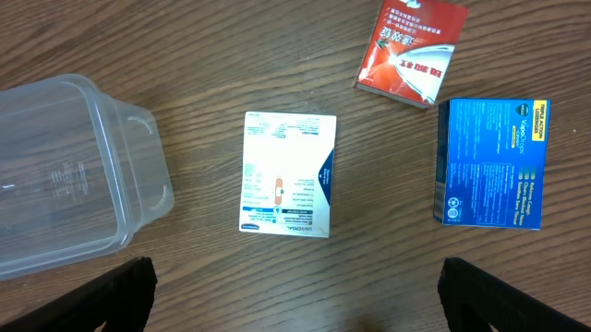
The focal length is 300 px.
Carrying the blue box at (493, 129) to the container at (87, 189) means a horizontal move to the left in the frame.
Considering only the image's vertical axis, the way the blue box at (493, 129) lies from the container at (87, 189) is up.
